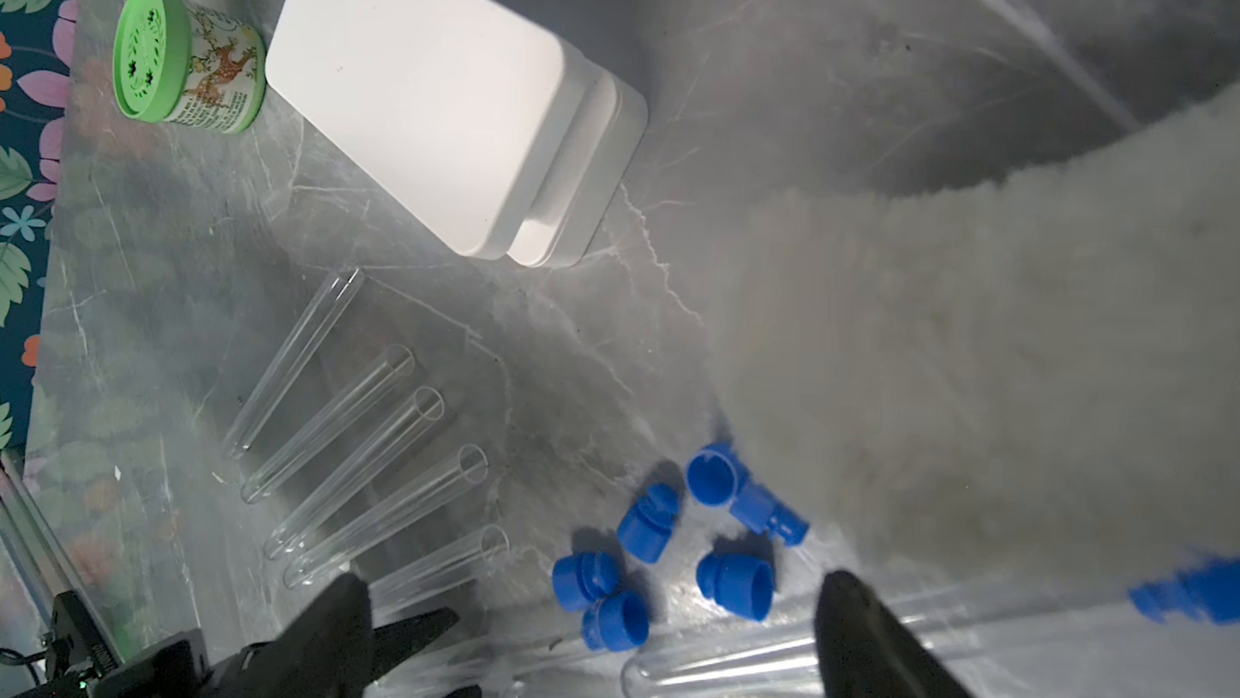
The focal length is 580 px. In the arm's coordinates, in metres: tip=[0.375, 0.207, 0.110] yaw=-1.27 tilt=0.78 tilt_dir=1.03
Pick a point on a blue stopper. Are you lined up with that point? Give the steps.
Blue stopper: at (587, 574)
Spot straight below the gripper: (739, 493)
Error right in the image ≈ -0.053 m
Error up in the image ≈ -0.034 m
Image right, in the arm's axes = (cos(yaw), sin(yaw)) = (cos(-1.27), sin(-1.27)) = (0.296, -0.955)
Image up, in the arm's axes = (-sin(yaw), cos(yaw)) = (0.955, 0.296)
Move = error right · image right + error up · image up = -0.053 · (0.296, -0.955) + (-0.034) · (0.955, 0.296) = (-0.048, 0.041) m
Target = tip + move = (0.375, 0.207) + (-0.048, 0.041) = (0.327, 0.248) m
Length of the move = √((-0.048)² + 0.041²) = 0.063 m
Lined up (within 0.02 m)? 0.063 ≥ 0.02, so no
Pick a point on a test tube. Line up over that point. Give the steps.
Test tube: at (461, 470)
Spot straight below the gripper: (739, 493)
Error right in the image ≈ -0.122 m
Error up in the image ≈ -0.012 m (as if seen from straight overhead; perspective puts the point's pixel above the landing spot)
Image right, in the arm's axes = (cos(yaw), sin(yaw)) = (cos(-1.27), sin(-1.27)) = (0.296, -0.955)
Image up, in the arm's axes = (-sin(yaw), cos(yaw)) = (0.955, 0.296)
Move = error right · image right + error up · image up = -0.122 · (0.296, -0.955) + (-0.012) · (0.955, 0.296) = (-0.048, 0.113) m
Target = tip + move = (0.375, 0.207) + (-0.048, 0.113) = (0.327, 0.320) m
Length of the move = √((-0.048)² + 0.113²) = 0.123 m
Lined up before the move (within 0.02 m)? 0.123 ≥ 0.02, so no
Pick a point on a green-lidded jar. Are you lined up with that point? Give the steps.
Green-lidded jar: at (187, 56)
Spot straight below the gripper: (739, 493)
Error right in the image ≈ -0.273 m
Error up in the image ≈ 0.173 m
Image right, in the arm's axes = (cos(yaw), sin(yaw)) = (cos(-1.27), sin(-1.27)) = (0.296, -0.955)
Image up, in the arm's axes = (-sin(yaw), cos(yaw)) = (0.955, 0.296)
Move = error right · image right + error up · image up = -0.273 · (0.296, -0.955) + 0.173 · (0.955, 0.296) = (0.084, 0.312) m
Target = tip + move = (0.375, 0.207) + (0.084, 0.312) = (0.459, 0.519) m
Length of the move = √(0.084² + 0.312²) = 0.323 m
Lined up (within 0.02 m)? 0.323 ≥ 0.02, so no
